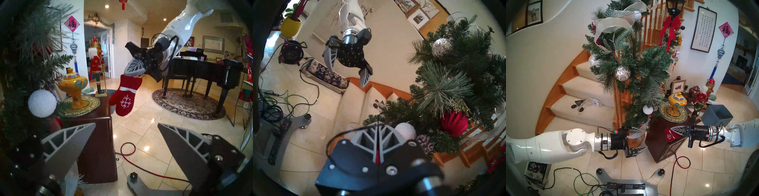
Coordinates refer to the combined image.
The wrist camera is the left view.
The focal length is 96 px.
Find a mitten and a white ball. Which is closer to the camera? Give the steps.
Mitten: pixel (124, 100), depth ≈ 26.9 cm
White ball: pixel (42, 103), depth ≈ 19.1 cm
Comparison: 19.1 < 26.9
Closer: white ball
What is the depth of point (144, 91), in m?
2.74
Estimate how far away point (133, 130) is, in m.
1.31
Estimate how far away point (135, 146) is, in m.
1.07
